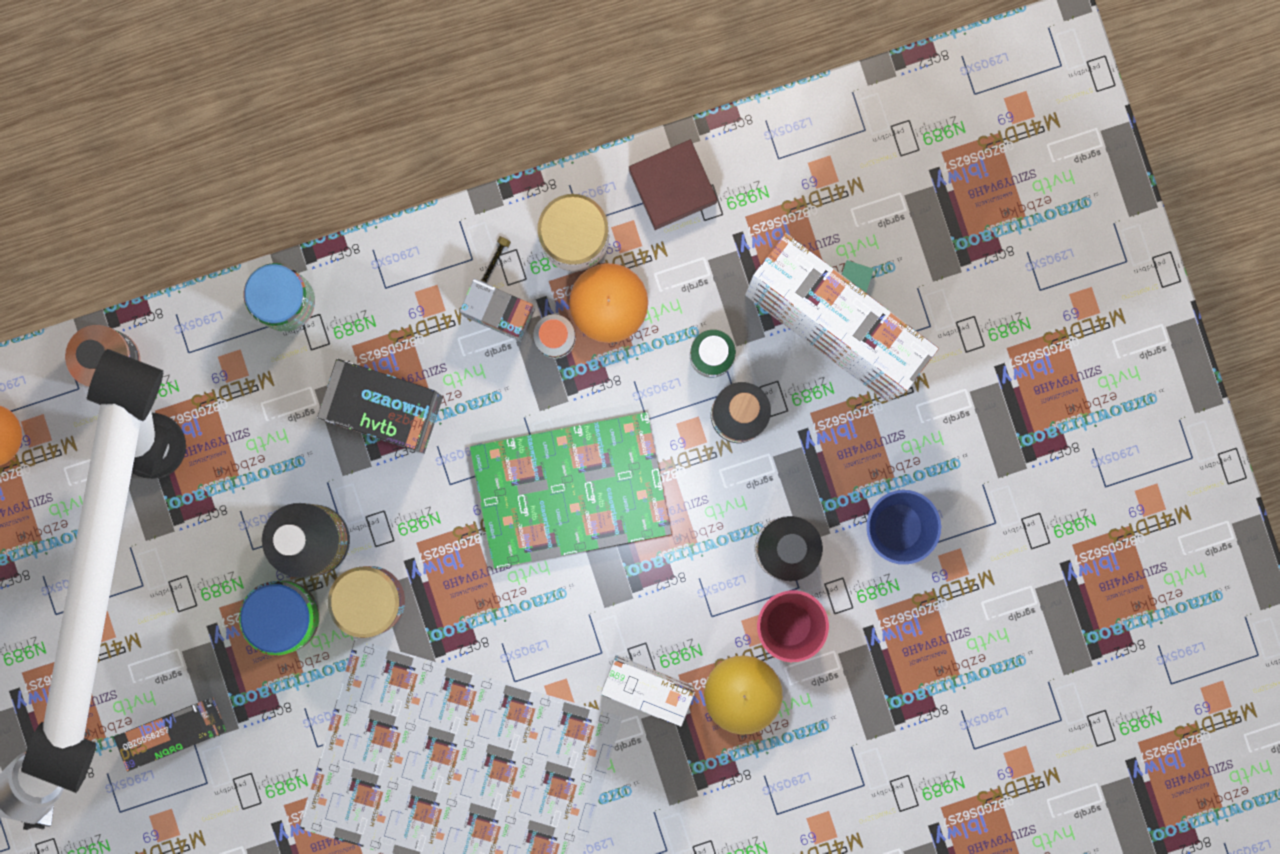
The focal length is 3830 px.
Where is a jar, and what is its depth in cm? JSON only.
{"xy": [279, 297], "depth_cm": 395.0}
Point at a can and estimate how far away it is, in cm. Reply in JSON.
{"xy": [366, 601], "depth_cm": 396.6}
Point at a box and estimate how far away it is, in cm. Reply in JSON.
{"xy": [648, 690], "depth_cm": 389.0}
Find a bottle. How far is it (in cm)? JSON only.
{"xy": [712, 353], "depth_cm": 397.5}
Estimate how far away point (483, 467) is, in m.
4.056
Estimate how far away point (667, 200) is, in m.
4.036
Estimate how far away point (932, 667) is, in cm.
407.4
